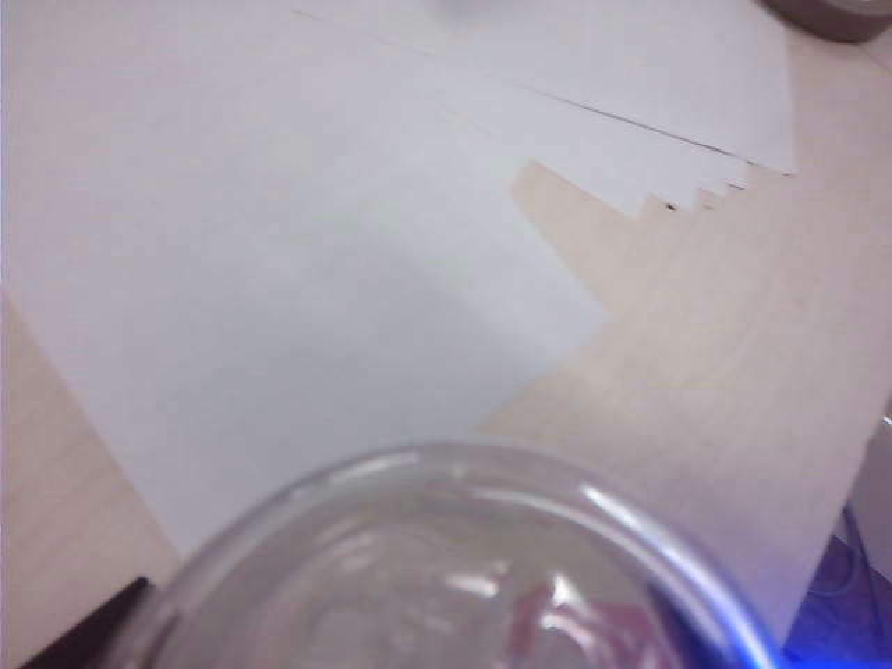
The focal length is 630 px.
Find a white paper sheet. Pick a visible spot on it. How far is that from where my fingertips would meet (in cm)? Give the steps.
Where the fingertips would meet: at (396, 589), depth ~ 9.5 cm
White paper sheet: at (273, 282), depth ~ 27.4 cm
Ahead = object depth - fingertip depth = 27.4 - 9.5 = 17.9 cm
Right of the fingertips ~ -7.0 cm
Down from the fingertips ~ -6.1 cm
Distance = sqrt(ahead**2 + right**2 + down**2) = sqrt(17.9**2 + (-7.0)**2 + (-6.1)**2) = 20.2 cm
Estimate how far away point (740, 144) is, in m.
0.377
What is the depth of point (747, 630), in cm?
26.8
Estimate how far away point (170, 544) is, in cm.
22.8
